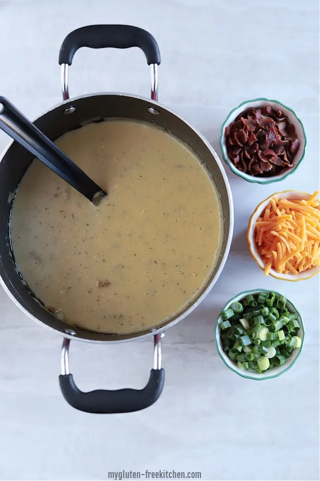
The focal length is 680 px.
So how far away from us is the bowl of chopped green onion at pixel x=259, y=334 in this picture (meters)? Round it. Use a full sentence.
In this image, the depth of the bowl of chopped green onion at pixel x=259, y=334 is roughly 0.74 meters.
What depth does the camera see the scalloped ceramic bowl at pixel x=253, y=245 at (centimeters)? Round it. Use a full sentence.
Relative to the camera, the scalloped ceramic bowl at pixel x=253, y=245 sits at a depth of 76 centimeters.
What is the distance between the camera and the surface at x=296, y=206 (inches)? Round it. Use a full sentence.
The surface at x=296, y=206 lies at roughly 29 inches from the camera.
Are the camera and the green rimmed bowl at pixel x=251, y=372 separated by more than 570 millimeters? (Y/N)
Y
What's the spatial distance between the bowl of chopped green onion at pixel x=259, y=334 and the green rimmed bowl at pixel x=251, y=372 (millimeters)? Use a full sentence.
Going straight from the bowl of chopped green onion at pixel x=259, y=334 to the green rimmed bowl at pixel x=251, y=372 covers 50 millimeters.
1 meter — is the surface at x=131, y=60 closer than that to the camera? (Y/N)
Y
